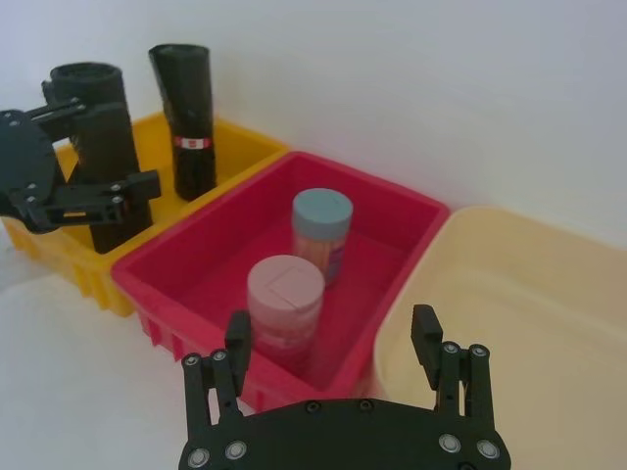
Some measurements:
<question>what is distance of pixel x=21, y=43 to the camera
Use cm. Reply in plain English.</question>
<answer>From the viewpoint of this photo, pixel x=21, y=43 is 62.1 centimeters away.</answer>
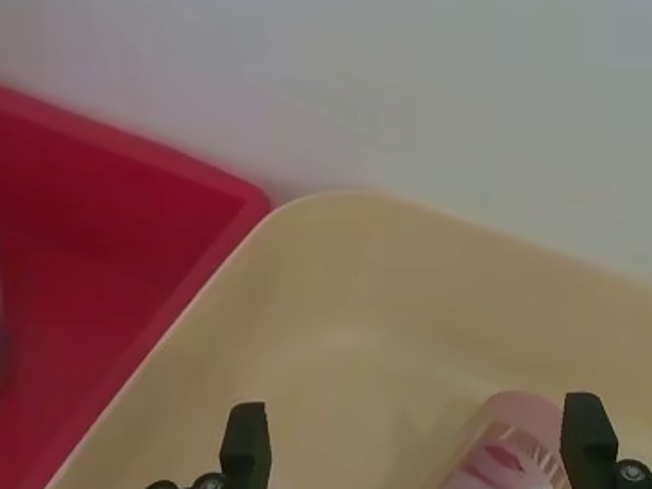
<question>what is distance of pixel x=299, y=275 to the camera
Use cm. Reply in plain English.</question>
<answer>From the viewpoint of this photo, pixel x=299, y=275 is 29.5 centimeters away.</answer>
